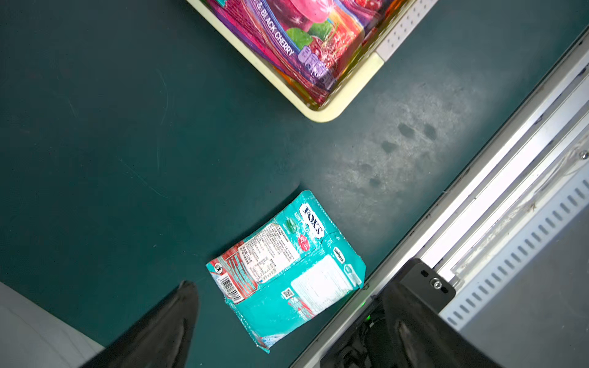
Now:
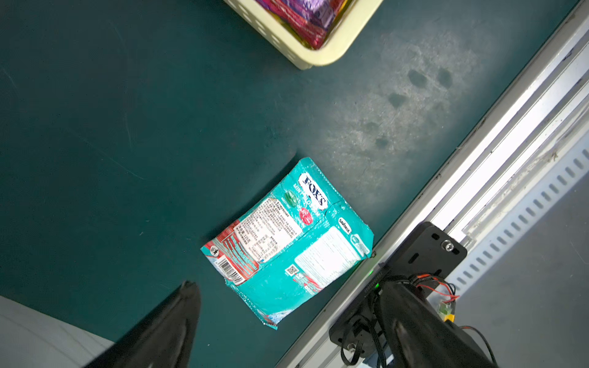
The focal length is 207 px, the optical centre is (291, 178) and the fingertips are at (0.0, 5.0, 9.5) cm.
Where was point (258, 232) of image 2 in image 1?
[259, 253]
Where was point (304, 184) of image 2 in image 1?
[304, 213]
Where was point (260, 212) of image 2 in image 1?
[263, 235]
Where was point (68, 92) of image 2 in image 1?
[114, 121]
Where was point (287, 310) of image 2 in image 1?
[281, 334]
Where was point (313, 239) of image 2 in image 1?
[309, 265]
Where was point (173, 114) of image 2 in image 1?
[197, 144]
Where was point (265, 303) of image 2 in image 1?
[260, 324]
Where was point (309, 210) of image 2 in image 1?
[307, 237]
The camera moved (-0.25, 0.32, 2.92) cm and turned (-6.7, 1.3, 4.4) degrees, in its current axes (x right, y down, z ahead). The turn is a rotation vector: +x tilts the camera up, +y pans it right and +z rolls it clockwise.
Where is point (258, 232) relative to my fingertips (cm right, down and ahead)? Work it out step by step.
Match in image 1: (259, 253)
Lens distortion: small
With the camera's turn undone = (259, 253) rotated by (6.7, -1.3, -4.4) degrees = (260, 229)
Disparity in y = 229 - 232 = -3 px, too small to triangulate
Estimated depth ≈ 21.7 cm
Right of the camera ≈ -3.5 cm
Down from the camera ≈ 5.3 cm
Offset = (right, down, depth) - fingertips = (-3.5, 5.3, 21.7) - (0.0, 5.0, 9.5) = (-3.5, 0.3, 12.2) cm
Between the fingers? no
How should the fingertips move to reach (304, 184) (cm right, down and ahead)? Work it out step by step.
Match in image 1: (304, 213)
Lens distortion: small
With the camera's turn undone = (304, 213) rotated by (6.7, -1.3, -4.4) degrees = (301, 188)
Disparity in y = 188 - 184 = 4 px, too small to triangulate
Estimated depth ≈ 21.1 cm
Right of the camera = (x - centre x) * depth / focal length = (304 - 291) * 21.1 / 207 = 1.3 cm
Down from the camera = (y - centre y) * depth / focal length = (184 - 178) * 21.1 / 207 = 0.6 cm
Offset = (right, down, depth) - fingertips = (1.3, 0.6, 21.1) - (0.0, 5.0, 9.5) = (1.3, -4.4, 11.6) cm
Between the fingers? no
